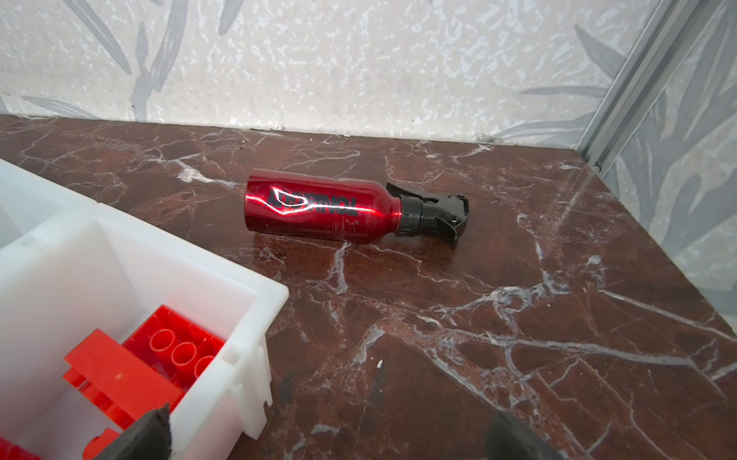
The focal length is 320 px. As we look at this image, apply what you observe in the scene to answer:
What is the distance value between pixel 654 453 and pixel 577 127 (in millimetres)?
378

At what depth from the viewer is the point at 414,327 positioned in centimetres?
22.3

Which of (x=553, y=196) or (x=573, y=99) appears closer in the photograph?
(x=553, y=196)

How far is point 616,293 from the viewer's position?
10.67 inches

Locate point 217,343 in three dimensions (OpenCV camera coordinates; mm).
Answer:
(-79, 56, 158)

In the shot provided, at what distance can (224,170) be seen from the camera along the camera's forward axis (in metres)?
0.325

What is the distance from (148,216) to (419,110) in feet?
1.122

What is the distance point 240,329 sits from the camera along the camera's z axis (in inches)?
4.90

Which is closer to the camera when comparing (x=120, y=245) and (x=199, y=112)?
(x=120, y=245)

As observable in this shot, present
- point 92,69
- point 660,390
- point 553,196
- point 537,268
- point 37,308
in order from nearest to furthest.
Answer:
point 37,308 < point 660,390 < point 537,268 < point 553,196 < point 92,69

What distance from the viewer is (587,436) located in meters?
0.192

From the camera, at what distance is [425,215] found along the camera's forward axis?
261mm

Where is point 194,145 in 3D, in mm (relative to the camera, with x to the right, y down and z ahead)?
(-202, -91, 352)

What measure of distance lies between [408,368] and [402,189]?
0.510 ft

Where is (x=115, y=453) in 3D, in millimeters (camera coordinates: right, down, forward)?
(-58, 48, 65)

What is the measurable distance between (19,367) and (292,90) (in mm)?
373

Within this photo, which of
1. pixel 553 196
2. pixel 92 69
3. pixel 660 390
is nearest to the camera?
pixel 660 390

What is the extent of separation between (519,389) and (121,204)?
1.120 ft

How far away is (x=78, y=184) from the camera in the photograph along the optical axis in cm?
28.4

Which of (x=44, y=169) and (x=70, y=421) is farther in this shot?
(x=44, y=169)

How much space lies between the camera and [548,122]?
460 millimetres

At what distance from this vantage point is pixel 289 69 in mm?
400

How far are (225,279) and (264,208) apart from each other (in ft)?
0.340
